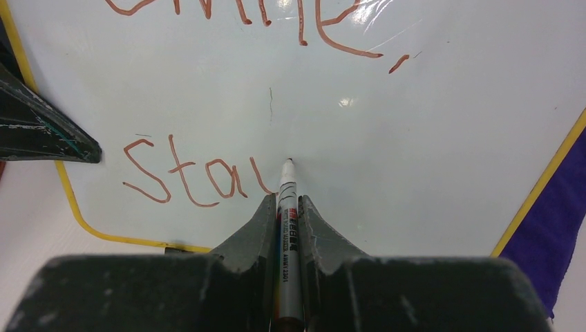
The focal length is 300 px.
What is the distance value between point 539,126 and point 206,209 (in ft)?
0.833

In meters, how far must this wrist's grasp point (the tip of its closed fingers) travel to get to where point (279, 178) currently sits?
0.084

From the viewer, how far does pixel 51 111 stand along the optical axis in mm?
201

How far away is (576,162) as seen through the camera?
0.320 meters

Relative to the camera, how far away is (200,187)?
0.797ft

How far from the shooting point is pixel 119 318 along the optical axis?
30mm

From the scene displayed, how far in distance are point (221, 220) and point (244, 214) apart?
23mm

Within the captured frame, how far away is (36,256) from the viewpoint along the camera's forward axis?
0.279m

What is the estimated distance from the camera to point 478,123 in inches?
7.93

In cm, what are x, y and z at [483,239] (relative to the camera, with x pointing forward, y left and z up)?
(24.8, -16.1, -6.1)

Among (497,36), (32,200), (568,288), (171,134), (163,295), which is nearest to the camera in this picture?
(163,295)

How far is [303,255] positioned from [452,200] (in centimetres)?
18.2

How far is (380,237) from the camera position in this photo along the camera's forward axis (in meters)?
0.250

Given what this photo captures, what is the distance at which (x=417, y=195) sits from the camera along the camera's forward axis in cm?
23.1

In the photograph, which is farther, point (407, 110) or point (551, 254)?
point (551, 254)

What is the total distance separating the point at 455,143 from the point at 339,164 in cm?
8.2

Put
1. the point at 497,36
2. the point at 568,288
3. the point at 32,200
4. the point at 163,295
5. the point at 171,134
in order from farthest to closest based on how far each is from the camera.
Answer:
the point at 32,200, the point at 568,288, the point at 171,134, the point at 497,36, the point at 163,295

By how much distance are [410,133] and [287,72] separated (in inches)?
3.72

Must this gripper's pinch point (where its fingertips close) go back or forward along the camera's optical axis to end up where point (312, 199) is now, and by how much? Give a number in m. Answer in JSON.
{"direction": "forward", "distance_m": 0.089}

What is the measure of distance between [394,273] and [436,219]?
0.235 meters

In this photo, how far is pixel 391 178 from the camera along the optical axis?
226mm

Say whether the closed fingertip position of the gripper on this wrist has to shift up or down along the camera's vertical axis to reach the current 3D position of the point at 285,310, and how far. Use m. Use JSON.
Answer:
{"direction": "down", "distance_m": 0.023}

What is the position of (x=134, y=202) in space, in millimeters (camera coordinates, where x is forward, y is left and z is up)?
(257, 136, -30)

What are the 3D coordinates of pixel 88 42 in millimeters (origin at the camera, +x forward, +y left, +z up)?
(190, 130, 80)

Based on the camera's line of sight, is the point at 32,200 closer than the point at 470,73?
No

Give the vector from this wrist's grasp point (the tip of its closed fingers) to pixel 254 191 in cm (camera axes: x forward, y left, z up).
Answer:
(9.1, 2.8, -0.3)

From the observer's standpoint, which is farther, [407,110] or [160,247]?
[160,247]
